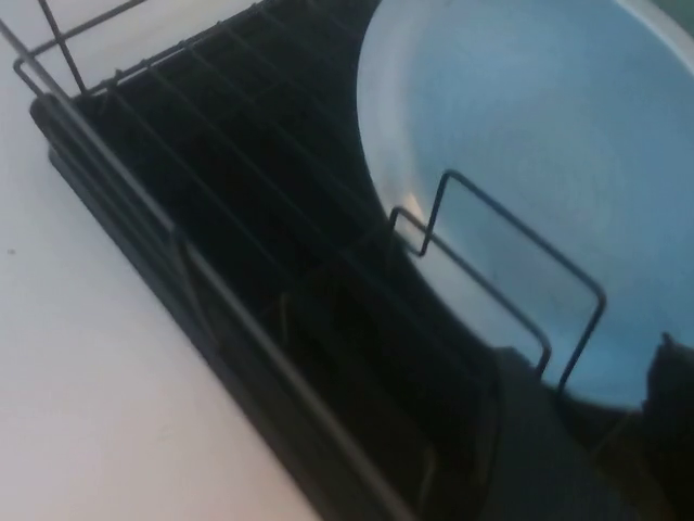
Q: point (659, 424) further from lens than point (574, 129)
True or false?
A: False
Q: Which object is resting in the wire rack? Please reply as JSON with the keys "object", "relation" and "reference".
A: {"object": "plate", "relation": "in", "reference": "wire rack"}
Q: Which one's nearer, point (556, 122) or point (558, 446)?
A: That would be point (558, 446).
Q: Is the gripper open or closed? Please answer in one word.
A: Open
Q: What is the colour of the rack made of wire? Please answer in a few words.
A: Black
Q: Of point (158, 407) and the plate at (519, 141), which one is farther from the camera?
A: Point (158, 407).
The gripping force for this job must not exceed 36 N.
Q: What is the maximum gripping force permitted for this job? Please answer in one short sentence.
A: The maximum permitted gripping force is 36 N.
